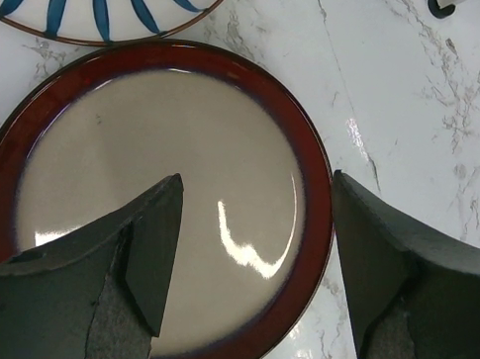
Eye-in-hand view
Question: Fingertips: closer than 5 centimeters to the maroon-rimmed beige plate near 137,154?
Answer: No

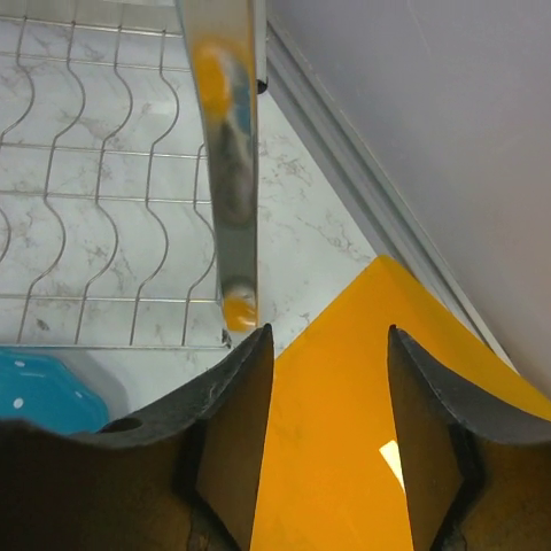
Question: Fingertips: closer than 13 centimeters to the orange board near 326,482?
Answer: No

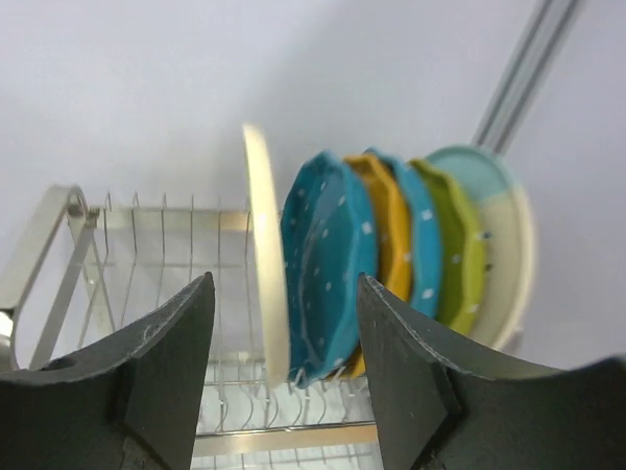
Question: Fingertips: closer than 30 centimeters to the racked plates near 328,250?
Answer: Yes

